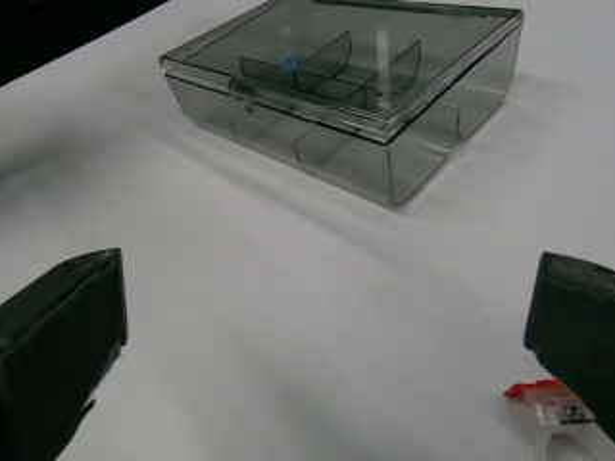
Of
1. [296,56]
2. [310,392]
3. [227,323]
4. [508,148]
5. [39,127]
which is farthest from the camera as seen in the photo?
[39,127]

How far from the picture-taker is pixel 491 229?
190 millimetres

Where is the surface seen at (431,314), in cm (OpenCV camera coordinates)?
(4.9, 3.3, 16.8)

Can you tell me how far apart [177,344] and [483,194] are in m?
0.159

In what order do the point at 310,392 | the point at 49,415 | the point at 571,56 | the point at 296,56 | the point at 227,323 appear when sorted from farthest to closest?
the point at 296,56, the point at 571,56, the point at 227,323, the point at 310,392, the point at 49,415

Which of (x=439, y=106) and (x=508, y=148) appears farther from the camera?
(x=508, y=148)

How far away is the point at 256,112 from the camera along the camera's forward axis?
0.226 m

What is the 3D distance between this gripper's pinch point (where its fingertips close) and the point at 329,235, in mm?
96

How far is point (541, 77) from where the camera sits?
0.260 m

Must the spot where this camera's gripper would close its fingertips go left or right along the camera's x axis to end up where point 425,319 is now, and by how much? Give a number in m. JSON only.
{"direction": "right", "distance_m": 0.044}

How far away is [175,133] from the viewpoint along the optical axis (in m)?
0.311

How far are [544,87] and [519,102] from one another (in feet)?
0.067

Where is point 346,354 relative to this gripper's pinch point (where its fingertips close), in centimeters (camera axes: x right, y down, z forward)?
(1.3, 4.2, 5.1)

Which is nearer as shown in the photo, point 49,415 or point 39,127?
point 49,415

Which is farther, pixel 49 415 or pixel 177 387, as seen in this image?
pixel 177 387

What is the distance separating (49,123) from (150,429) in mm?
341

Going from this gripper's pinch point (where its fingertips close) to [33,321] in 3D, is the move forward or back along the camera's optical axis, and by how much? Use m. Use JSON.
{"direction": "back", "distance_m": 0.054}

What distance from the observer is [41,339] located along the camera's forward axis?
5.9 centimetres

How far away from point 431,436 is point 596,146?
16.4cm

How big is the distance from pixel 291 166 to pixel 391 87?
83 mm

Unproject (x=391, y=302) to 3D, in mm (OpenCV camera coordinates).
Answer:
(34, 30, 175)

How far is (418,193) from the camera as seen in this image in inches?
8.47

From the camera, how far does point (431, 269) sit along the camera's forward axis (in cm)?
18.2

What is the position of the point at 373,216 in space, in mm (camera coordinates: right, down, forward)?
(33, -7, 210)

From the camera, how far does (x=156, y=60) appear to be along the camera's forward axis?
424 millimetres

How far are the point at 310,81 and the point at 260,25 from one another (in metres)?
0.079

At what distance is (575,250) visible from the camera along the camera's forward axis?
6.86 inches
